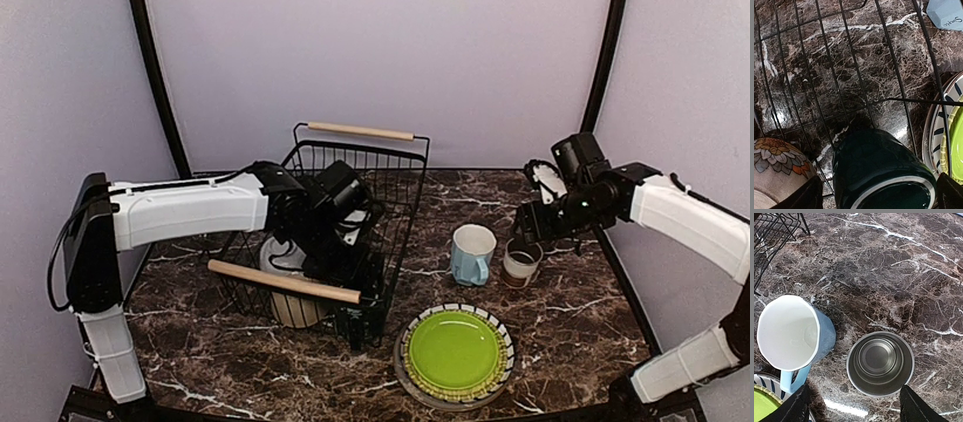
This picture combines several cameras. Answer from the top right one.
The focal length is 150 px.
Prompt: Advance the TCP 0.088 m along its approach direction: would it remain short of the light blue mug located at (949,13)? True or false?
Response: true

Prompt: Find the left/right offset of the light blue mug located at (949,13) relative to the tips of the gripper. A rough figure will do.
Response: right by 0.09 m

